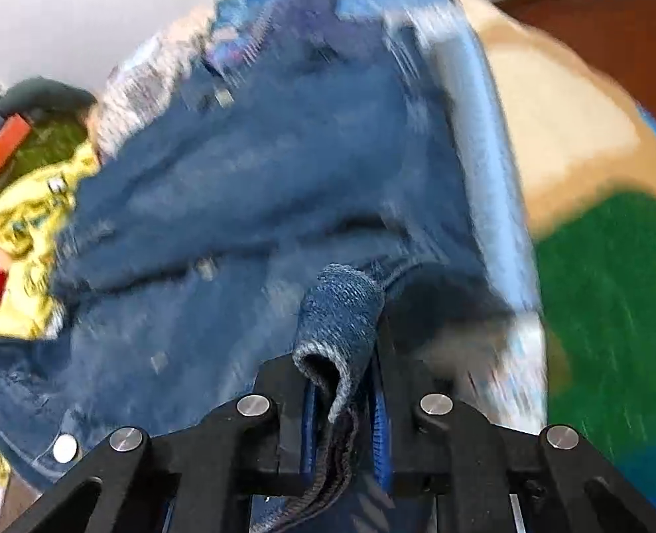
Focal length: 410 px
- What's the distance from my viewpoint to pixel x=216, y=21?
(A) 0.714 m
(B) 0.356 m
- (A)
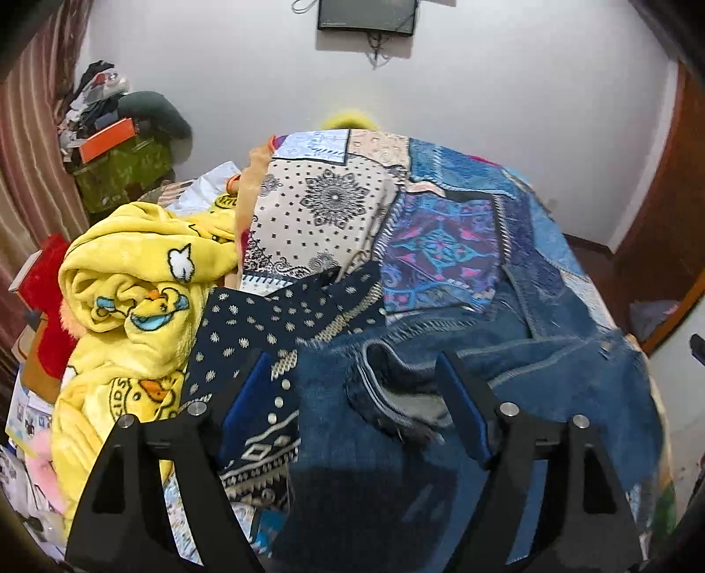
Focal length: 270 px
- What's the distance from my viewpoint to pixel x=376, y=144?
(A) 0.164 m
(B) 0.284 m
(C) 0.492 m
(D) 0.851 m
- (C)
